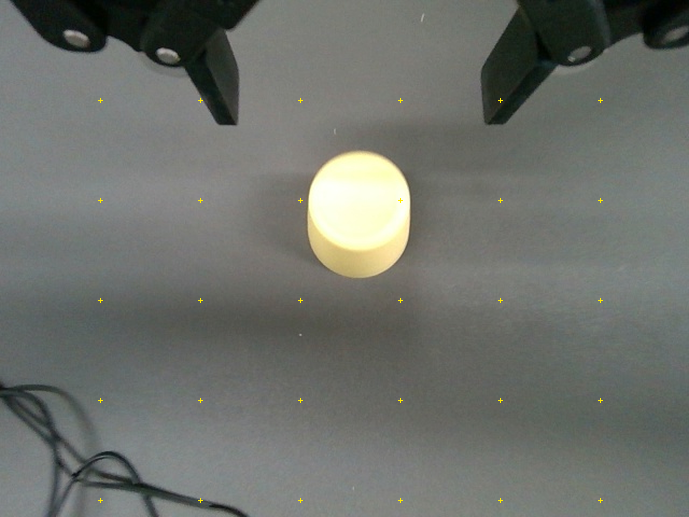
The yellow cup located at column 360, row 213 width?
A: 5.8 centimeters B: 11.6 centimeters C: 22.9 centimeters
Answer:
A
